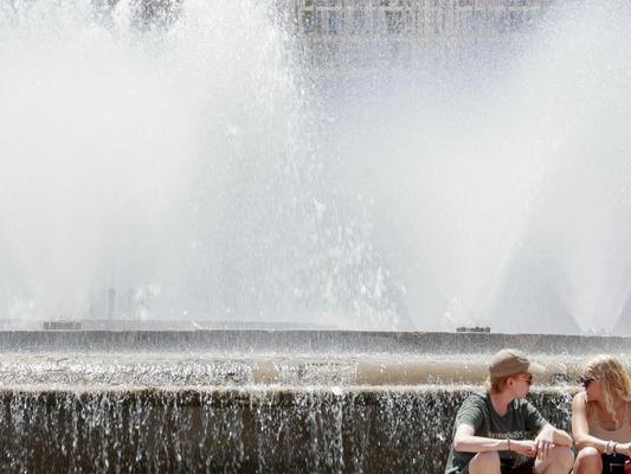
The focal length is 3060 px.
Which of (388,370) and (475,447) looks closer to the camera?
(475,447)

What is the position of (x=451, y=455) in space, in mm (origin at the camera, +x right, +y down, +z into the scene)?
(477, 765, 10714)

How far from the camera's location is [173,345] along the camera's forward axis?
16.5 meters

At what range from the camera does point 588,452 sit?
10137mm

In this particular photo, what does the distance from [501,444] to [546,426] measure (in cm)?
34

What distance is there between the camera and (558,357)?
15931mm

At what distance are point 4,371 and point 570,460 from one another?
4.18 meters

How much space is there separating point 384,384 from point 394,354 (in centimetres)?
245

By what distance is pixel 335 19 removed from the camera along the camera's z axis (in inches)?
1448

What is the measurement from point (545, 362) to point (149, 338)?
2690mm

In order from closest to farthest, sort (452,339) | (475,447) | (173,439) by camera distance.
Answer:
(475,447) → (173,439) → (452,339)

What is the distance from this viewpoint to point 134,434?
1256 cm

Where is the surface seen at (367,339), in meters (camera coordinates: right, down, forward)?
(0.29, 0.58, 17.23)

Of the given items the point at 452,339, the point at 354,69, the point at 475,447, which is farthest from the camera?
the point at 354,69

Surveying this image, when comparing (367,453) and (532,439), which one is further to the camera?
(367,453)

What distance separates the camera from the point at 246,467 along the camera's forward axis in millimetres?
12763

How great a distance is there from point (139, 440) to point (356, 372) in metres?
1.53

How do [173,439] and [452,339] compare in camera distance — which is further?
[452,339]

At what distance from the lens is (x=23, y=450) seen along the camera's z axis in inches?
497

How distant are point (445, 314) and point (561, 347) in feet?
52.5

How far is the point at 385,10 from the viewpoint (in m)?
36.6

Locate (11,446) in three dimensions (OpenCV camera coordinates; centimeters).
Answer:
(-125, 86, 1263)

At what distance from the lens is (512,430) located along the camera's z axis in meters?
10.6
